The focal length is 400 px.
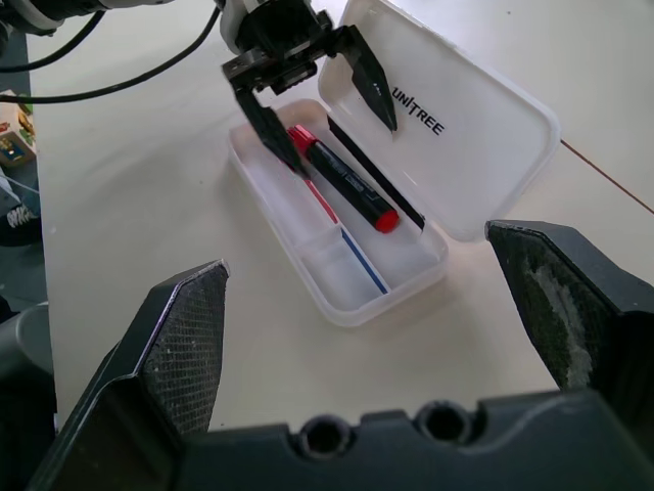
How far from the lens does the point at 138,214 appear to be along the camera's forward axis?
304 millimetres

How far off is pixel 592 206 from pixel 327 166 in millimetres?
193

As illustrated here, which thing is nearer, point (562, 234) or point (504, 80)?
point (562, 234)

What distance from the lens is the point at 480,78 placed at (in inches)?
8.88

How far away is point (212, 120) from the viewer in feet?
1.144

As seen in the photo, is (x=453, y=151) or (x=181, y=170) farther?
(x=181, y=170)

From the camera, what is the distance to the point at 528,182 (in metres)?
0.208

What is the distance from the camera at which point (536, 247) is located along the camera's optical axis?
7.8 cm

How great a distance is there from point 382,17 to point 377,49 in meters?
0.020

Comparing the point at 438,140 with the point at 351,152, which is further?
the point at 351,152

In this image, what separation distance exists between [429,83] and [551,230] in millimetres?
199

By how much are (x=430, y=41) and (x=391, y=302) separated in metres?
0.163

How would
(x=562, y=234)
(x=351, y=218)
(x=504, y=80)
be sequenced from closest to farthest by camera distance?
(x=562, y=234) → (x=504, y=80) → (x=351, y=218)

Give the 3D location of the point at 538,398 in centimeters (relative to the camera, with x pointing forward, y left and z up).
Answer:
(4.9, -2.7, -1.9)

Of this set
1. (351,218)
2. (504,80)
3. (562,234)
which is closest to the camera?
(562,234)

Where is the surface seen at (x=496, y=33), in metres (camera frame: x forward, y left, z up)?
(0.419, -0.183, 0.223)

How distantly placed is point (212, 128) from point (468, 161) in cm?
21.6

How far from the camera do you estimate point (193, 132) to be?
34.2cm

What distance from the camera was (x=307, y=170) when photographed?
1.014 feet

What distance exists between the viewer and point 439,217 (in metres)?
0.246

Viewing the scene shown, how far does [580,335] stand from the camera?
0.067 metres

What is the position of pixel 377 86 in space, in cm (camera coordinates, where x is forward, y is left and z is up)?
(27.1, -3.7, 10.7)

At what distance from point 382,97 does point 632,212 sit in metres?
0.196
